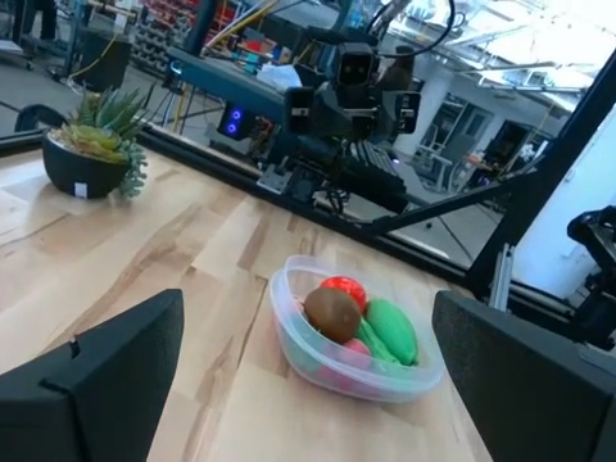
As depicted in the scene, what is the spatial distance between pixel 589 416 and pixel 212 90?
3.663ft

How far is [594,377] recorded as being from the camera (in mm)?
66

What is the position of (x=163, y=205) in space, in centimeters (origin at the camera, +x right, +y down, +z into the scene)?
(-19.9, -3.4, 55.6)

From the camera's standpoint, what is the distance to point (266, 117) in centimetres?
102.7

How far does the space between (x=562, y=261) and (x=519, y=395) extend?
4.05 m

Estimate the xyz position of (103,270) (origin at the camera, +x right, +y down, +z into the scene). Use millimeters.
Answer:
(-194, 37, 377)

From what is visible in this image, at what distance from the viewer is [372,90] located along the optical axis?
586mm

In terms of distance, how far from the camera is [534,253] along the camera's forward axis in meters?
3.64

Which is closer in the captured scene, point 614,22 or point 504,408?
point 504,408

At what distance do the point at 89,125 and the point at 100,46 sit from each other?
371.5 centimetres

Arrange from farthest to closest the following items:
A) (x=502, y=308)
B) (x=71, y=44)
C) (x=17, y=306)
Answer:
(x=71, y=44)
(x=502, y=308)
(x=17, y=306)

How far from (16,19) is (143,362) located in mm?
4648

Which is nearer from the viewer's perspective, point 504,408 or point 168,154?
point 504,408

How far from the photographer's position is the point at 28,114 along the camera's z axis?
0.59 meters

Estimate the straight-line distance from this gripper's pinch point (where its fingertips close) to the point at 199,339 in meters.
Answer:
0.27

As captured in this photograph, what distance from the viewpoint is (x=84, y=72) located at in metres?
3.55

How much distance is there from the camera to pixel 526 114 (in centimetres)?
421.2

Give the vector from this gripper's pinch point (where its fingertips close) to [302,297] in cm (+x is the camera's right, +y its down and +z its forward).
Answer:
(-0.8, 5.5, 36.3)

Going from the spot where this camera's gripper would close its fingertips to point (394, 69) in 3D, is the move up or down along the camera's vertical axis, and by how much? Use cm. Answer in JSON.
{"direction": "up", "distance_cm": 24.3}

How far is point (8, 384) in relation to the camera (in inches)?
2.19

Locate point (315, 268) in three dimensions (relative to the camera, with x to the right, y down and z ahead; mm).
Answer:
(7, 44, 483)

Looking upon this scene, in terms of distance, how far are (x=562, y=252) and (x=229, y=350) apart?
12.670ft

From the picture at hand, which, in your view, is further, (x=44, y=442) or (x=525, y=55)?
(x=525, y=55)

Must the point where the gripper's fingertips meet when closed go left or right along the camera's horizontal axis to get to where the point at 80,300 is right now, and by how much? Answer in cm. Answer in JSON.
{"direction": "left", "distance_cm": 19.0}

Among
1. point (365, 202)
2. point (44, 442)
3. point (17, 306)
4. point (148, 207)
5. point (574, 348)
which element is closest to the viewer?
point (44, 442)

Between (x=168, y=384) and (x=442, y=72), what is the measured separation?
4.73 metres

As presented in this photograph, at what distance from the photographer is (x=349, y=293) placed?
45.2 centimetres
